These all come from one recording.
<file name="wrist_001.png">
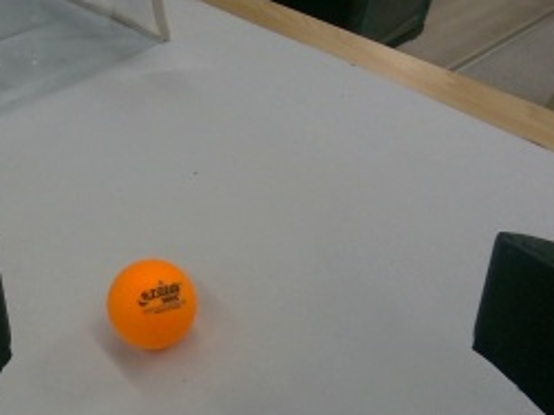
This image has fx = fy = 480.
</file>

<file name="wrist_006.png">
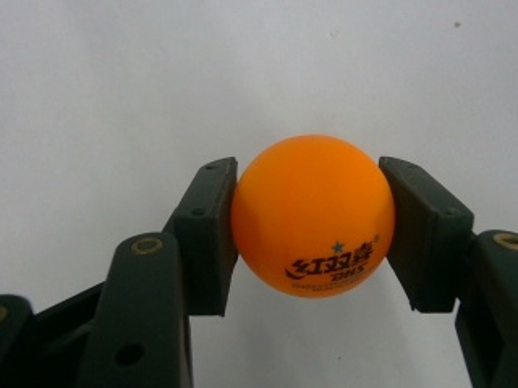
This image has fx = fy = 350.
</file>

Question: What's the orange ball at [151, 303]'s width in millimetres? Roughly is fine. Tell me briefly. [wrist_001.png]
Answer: Probably around 39 mm.

